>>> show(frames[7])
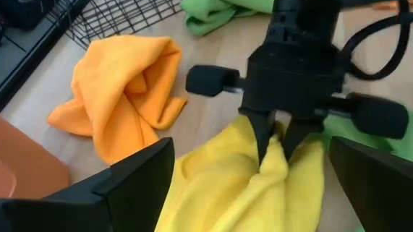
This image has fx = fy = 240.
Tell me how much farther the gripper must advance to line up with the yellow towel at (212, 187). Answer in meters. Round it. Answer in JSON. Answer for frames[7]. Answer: {"estimate_m": 0.09}
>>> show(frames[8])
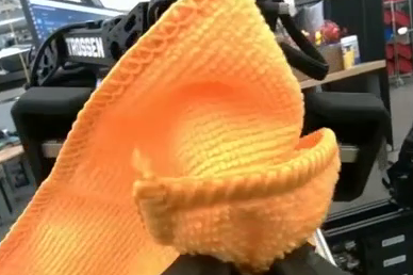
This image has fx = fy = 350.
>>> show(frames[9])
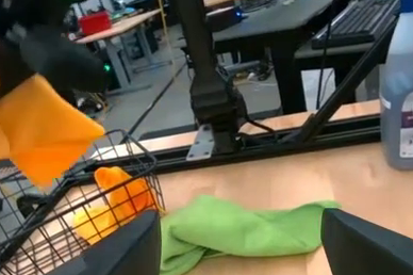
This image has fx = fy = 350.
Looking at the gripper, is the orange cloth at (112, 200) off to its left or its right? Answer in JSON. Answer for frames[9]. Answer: {"estimate": "left"}
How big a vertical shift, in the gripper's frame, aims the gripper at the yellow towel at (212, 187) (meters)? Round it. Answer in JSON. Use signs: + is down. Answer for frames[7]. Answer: {"down_m": 0.09}
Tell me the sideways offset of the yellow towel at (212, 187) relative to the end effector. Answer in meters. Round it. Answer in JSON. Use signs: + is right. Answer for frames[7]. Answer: {"right_m": -0.03}
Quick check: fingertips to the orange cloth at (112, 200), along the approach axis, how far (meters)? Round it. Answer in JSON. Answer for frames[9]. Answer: {"estimate_m": 0.33}
